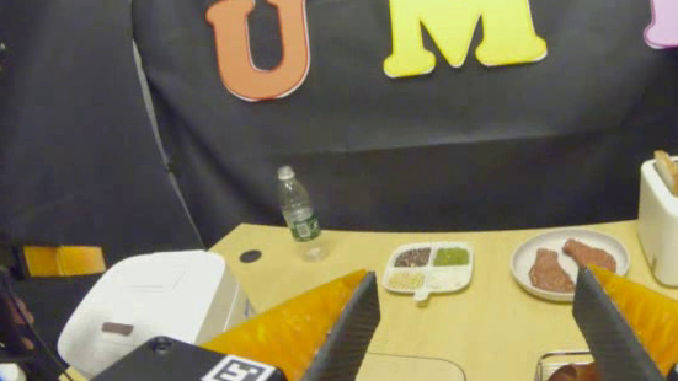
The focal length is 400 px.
Query: Pick the nearer of the spot at 564,11 and the spot at 320,70. Use a full sentence.
Result: Of the spot at 564,11 and the spot at 320,70, nearest the camera position is the spot at 564,11.
Query: How far off is the spot at 463,21 from the spot at 259,132? Use a full sentence.
Result: The segment joining the spot at 259,132 and the spot at 463,21 has a length of 23.1 in.
Query: Please report the distance between the lens and the spot at 259,132. Use a full sentence.
Result: From the viewpoint of this photo, the spot at 259,132 is 39.6 in away.
Query: Let me know the depth of the spot at 384,225. Use a full sentence.
Result: The spot at 384,225 has a depth from the camera of 38.3 in.
Query: Quick one: the spot at 420,325 or the spot at 259,148, which is farther out from the camera? Use a full sentence.
Result: Of the spot at 259,148 and the spot at 420,325, the more distant from the viewpoint is the spot at 259,148.
Query: What is the distance between the camera and the spot at 463,21? Use a full sentence.
Result: The z-distance from the camera to the spot at 463,21 is 28.5 in.
Query: How far is the spot at 259,148 located from the spot at 384,225? Use a full sentence.
Result: The spot at 259,148 and the spot at 384,225 sit about 15.3 in from each other.
